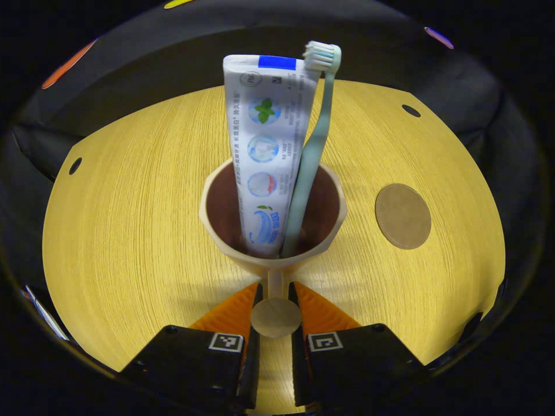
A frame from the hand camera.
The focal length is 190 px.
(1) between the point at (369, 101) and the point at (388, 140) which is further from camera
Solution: point at (369, 101)
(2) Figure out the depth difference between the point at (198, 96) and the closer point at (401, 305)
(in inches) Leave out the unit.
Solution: 6
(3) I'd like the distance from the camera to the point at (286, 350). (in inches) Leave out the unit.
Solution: 5
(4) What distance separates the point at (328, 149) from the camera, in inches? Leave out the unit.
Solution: 9
